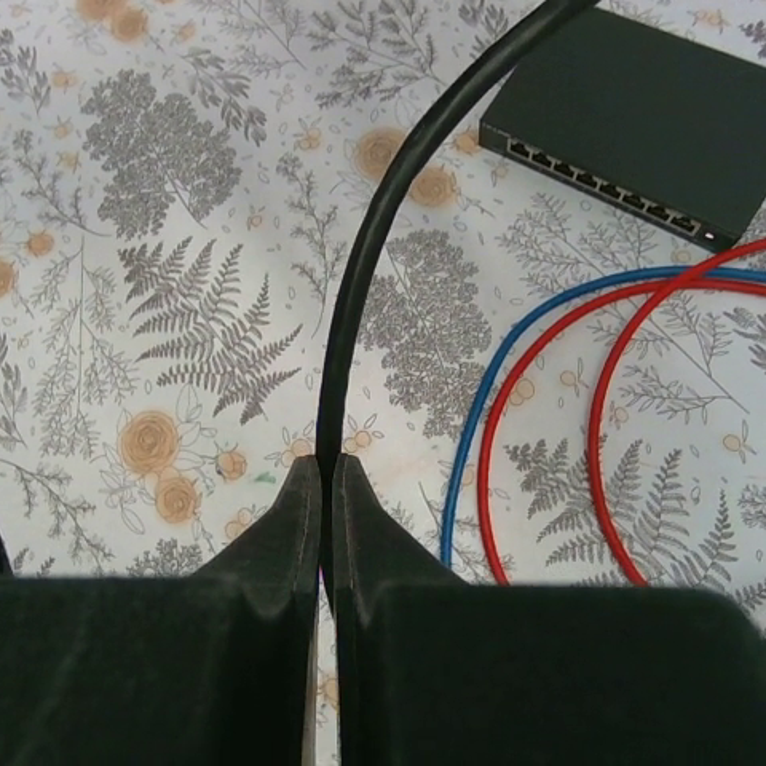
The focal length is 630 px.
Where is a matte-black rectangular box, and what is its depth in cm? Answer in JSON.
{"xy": [666, 126], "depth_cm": 34.8}
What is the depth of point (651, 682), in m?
0.031
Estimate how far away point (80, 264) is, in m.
0.433
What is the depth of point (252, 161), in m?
0.425
